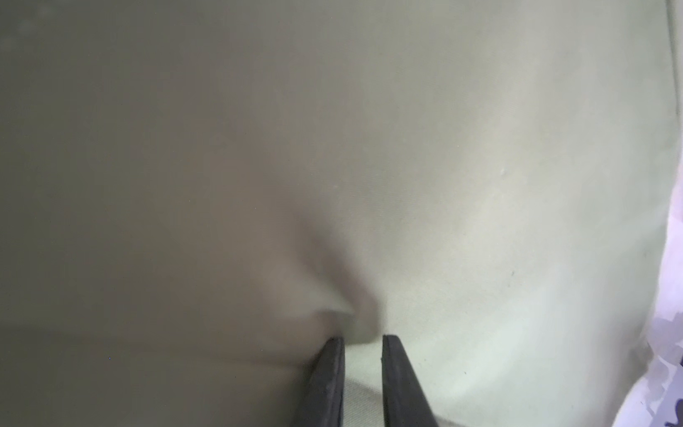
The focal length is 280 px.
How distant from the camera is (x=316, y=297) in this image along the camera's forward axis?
88 millimetres

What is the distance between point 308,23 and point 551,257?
143 mm

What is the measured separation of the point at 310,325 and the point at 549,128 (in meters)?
0.113

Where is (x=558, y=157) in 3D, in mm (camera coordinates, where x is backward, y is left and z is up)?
(-111, -92, 22)

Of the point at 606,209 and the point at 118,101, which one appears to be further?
the point at 606,209

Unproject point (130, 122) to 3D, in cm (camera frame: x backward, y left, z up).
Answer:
(-5.7, 4.1, 1.7)

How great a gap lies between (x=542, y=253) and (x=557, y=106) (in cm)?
6.2

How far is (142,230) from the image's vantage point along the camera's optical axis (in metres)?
0.065

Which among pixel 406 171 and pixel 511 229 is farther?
pixel 511 229

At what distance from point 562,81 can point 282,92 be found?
107 mm

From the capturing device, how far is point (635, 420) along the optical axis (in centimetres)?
39.0

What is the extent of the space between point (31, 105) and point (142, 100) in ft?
0.050

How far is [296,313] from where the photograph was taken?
8.6 cm

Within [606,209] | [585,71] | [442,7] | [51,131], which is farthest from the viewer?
[606,209]

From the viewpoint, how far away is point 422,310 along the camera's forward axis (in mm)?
111

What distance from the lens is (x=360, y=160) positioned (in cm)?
8.2

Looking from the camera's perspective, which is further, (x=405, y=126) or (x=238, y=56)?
(x=405, y=126)

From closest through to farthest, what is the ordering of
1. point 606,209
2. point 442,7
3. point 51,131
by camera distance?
point 51,131, point 442,7, point 606,209

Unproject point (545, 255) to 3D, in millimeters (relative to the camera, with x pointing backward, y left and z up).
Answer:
(-127, -97, -19)

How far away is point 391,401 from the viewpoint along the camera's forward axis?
0.231 feet

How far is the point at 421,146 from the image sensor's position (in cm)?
8.7

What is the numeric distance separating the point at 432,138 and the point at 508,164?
0.118 feet

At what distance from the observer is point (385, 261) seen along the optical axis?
97mm
